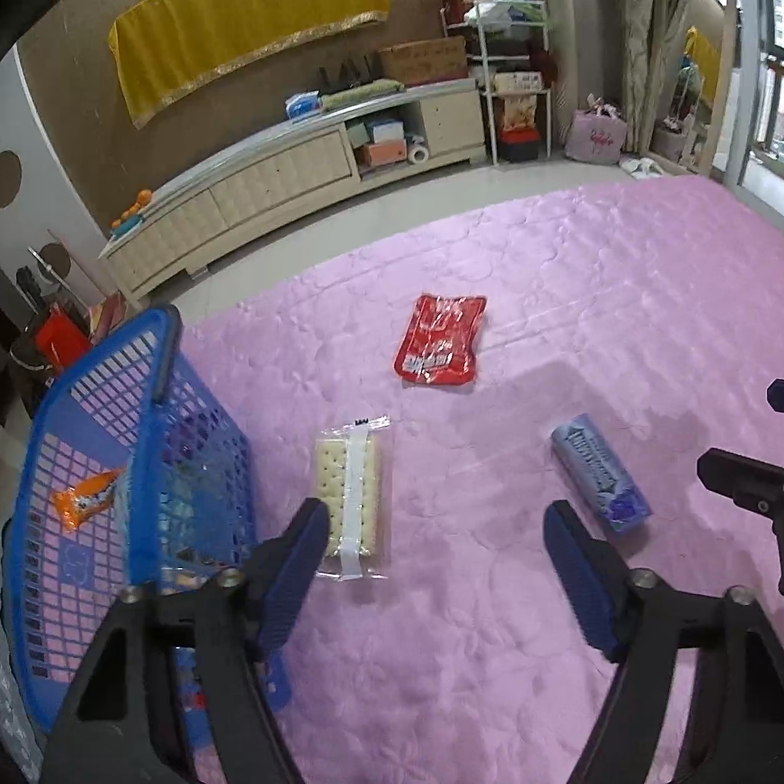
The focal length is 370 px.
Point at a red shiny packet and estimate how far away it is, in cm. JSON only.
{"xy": [435, 352], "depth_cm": 24.9}
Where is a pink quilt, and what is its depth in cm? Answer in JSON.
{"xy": [653, 306], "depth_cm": 23.5}
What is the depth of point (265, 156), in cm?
90.9
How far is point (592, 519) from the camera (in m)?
0.179
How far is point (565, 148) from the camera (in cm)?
117.0
